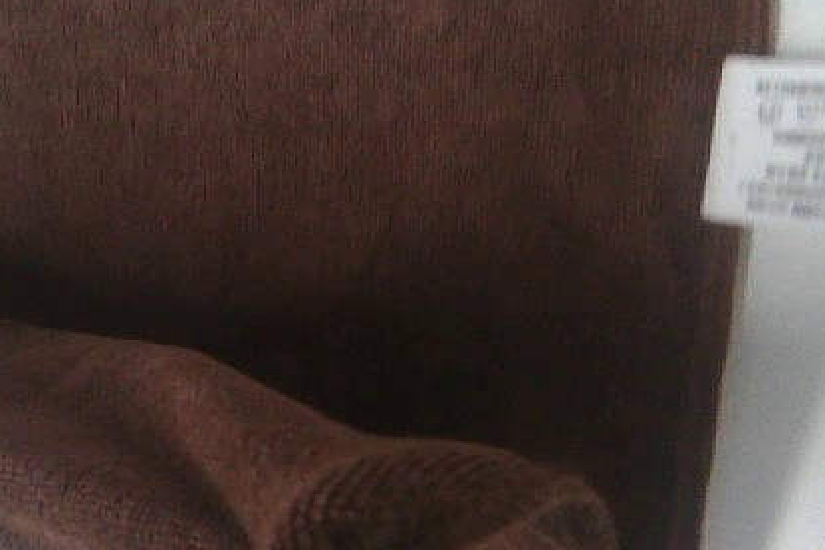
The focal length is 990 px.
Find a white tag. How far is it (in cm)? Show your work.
Pixel: (820, 139)
Endpoints: (815, 224), (823, 58)
Span in pixels = √((823 - 815)² + (224 - 58)²) = 166 px
Actual span ≈ 2.5 cm
Distance from the camera = focal length · actual span / span in pixels = 990 · 2.5 / 166 = 14.9 cm
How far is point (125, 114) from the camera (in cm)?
23.9
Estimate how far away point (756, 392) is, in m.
0.163
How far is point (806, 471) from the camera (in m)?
0.161
